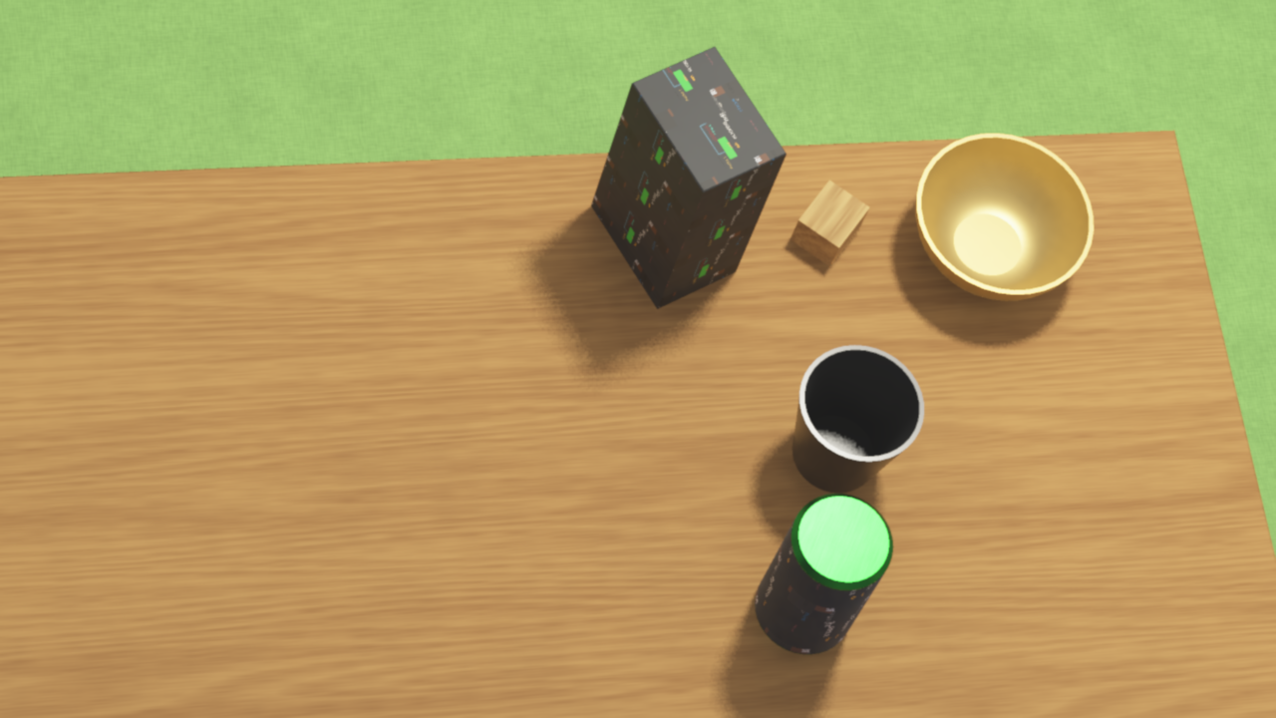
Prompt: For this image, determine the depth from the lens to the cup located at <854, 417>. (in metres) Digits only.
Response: 2.2

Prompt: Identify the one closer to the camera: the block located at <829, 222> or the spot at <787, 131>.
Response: block located at <829, 222>

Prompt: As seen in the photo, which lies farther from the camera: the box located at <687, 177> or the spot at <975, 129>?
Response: spot at <975, 129>

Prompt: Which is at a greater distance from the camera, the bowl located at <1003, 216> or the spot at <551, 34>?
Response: spot at <551, 34>

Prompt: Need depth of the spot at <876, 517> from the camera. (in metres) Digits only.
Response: 2.1

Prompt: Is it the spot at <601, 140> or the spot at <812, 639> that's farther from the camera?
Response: spot at <601, 140>

